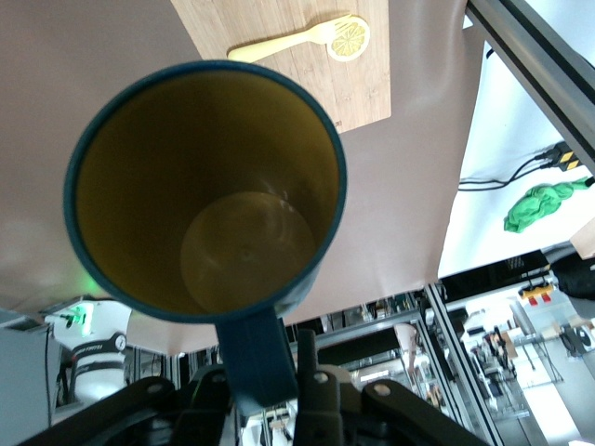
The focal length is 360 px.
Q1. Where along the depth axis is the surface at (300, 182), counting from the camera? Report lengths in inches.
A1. 6.0 inches

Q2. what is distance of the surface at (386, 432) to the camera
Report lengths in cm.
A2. 10.4 centimeters

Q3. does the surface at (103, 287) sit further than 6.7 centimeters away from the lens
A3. Yes

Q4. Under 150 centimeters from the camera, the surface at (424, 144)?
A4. Yes

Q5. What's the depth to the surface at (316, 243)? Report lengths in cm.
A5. 16.9 centimeters

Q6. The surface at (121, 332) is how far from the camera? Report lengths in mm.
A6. 988 millimeters

